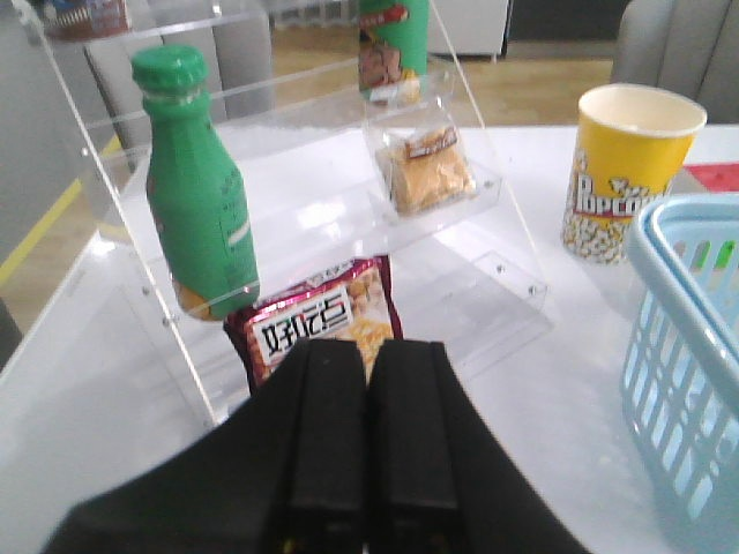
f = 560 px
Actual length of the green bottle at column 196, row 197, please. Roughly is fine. 8 inches or so.
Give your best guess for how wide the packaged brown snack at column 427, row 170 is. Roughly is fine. About 3 inches, judging by the image.
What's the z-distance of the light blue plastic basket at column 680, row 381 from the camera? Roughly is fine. Somewhere near 15 inches.
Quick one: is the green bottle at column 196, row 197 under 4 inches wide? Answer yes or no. Yes.
